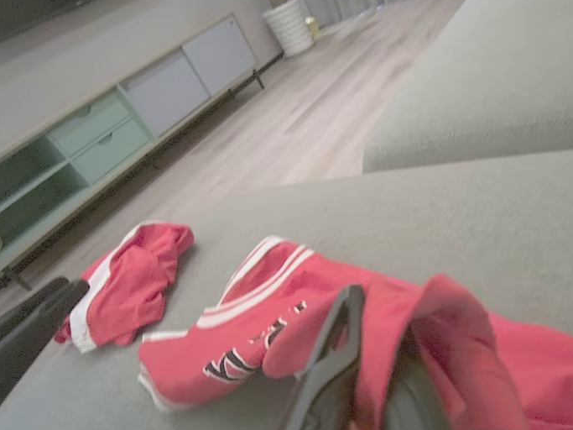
Operator: Check which of the surface at (47, 229) and the surface at (77, 380) is farther from the camera.
Robot: The surface at (47, 229).
Operator: How far is the surface at (54, 123) from the surface at (395, 60) (cm)? Round it. Say it as you would aloud.
Robot: One hundred sixty-eight centimetres.
Operator: What's the as-the-crow-flies distance from the surface at (219, 391) to the surface at (47, 229) (cm)? Round it. Say it as you would aloud.
Robot: Two hundred three centimetres.
Operator: Taking depth into account, what's the distance between the surface at (77, 380) and the surface at (11, 133) (cm)? Round it. Say it as you would aloud.
Robot: Two hundred twenty-four centimetres.
Operator: depth from camera for the surface at (54, 123)
In cm, please. Round it. Say it as you would aloud.
Robot: Two hundred fourteen centimetres.
Operator: Is the surface at (497, 67) or the surface at (219, 391) the nearer one?
Robot: The surface at (219, 391).
